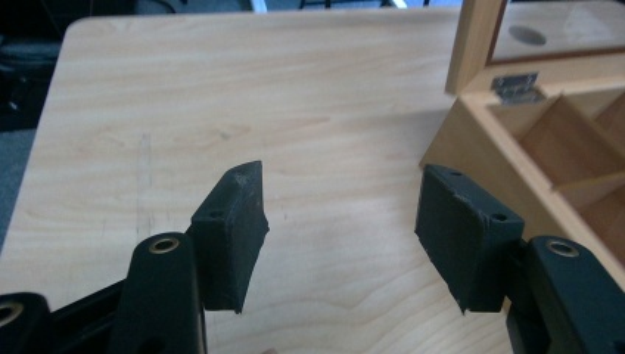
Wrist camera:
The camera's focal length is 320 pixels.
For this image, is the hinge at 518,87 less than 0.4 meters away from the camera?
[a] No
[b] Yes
[b]
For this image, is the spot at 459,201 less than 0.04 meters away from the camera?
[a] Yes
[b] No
[b]
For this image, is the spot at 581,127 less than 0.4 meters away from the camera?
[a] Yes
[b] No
[a]
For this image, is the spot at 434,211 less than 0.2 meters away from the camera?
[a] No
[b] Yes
[b]
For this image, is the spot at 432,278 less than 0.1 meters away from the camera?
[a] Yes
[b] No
[b]
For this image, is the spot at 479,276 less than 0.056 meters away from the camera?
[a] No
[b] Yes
[a]
